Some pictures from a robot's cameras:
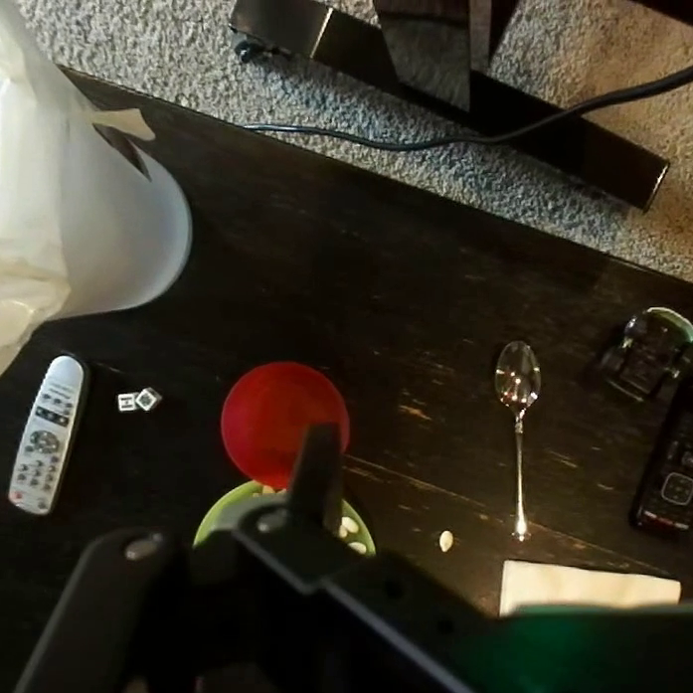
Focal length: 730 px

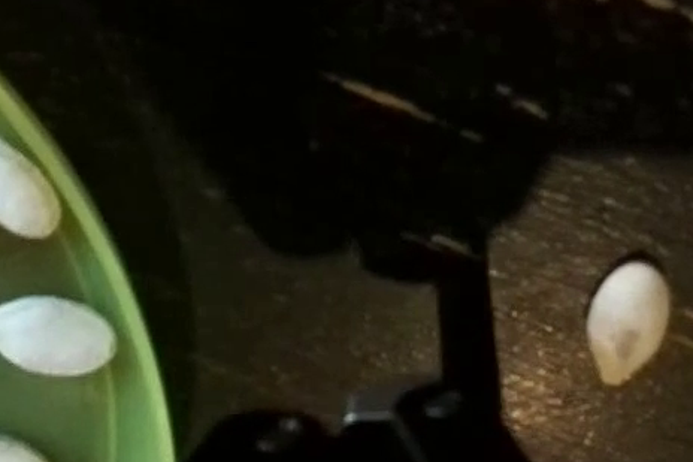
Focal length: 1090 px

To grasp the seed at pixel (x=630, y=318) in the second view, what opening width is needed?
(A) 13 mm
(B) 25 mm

A

